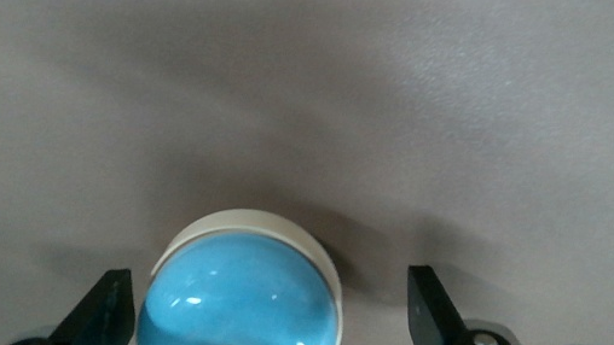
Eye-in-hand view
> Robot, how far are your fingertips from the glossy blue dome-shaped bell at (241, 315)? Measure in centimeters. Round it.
5 cm
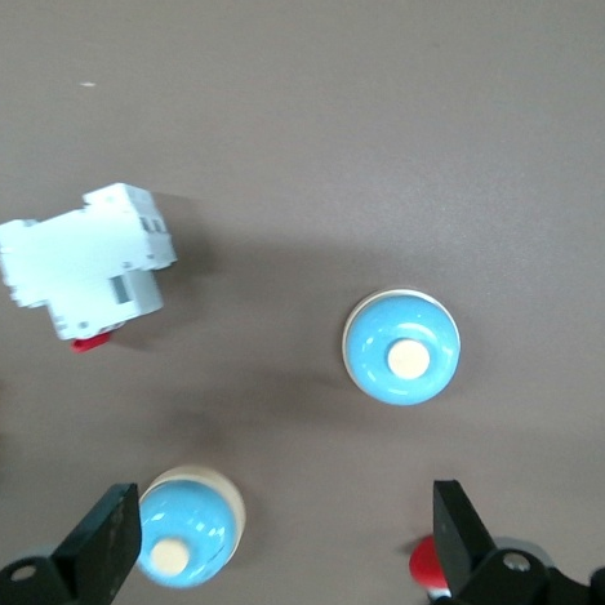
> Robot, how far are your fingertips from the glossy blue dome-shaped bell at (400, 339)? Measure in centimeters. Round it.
11 cm
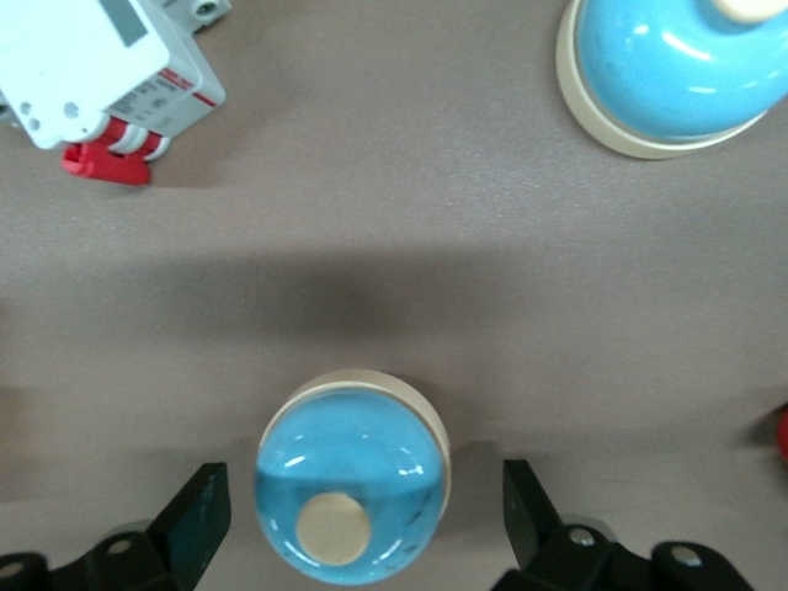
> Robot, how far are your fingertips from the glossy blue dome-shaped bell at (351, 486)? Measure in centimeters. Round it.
3 cm
